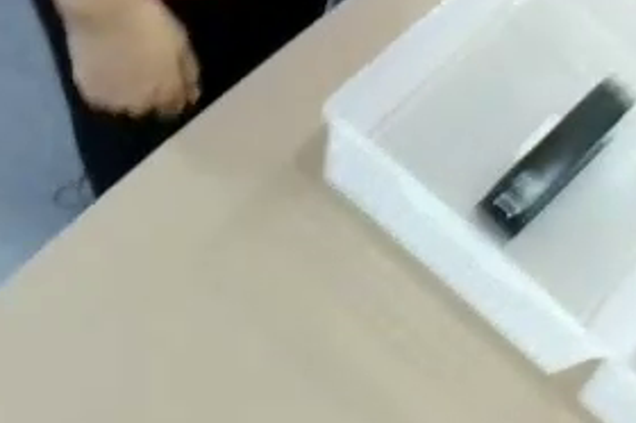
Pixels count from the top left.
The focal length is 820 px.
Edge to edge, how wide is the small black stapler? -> 3.5 centimetres.
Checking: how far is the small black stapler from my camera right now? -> 49.3 centimetres.
